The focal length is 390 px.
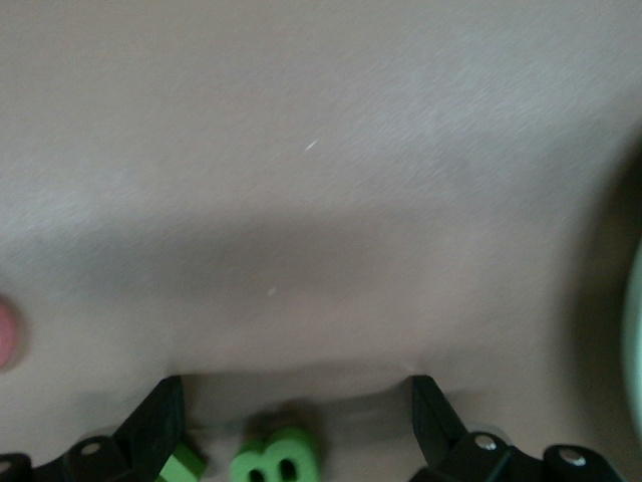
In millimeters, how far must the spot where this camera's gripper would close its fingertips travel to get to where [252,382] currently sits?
28

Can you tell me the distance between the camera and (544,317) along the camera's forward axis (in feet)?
0.45

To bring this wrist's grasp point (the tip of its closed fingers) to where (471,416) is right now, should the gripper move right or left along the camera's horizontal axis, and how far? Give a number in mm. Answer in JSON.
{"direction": "right", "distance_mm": 65}

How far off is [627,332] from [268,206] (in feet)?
0.39

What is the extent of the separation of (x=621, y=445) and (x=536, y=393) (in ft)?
0.12

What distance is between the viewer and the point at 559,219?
0.432 feet

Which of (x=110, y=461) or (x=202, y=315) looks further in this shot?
(x=202, y=315)

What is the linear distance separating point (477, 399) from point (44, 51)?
0.19 meters

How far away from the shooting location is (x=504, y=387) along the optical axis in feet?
0.46

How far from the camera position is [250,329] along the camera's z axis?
140mm

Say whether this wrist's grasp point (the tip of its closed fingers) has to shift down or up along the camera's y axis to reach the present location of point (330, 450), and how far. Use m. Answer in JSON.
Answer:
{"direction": "down", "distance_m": 0.018}

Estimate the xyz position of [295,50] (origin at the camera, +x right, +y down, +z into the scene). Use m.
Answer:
(-0.009, -0.064, 0.128)

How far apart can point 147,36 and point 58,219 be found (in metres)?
0.07

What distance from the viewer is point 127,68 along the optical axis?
5.11 inches

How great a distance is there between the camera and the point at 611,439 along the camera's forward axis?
13.9 cm

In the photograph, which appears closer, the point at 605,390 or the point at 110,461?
the point at 110,461

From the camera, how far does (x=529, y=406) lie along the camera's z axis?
0.14 m

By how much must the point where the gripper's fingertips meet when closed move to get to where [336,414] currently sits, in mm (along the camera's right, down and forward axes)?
(16, 4, -21)

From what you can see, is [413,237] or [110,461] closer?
[110,461]

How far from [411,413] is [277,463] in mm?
52

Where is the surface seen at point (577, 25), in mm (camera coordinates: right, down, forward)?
(83, -71, 125)

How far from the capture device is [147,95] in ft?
0.43

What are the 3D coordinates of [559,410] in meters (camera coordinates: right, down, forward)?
(0.085, 0.061, 0.139)

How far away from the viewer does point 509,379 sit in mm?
139

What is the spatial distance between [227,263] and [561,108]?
0.12 metres
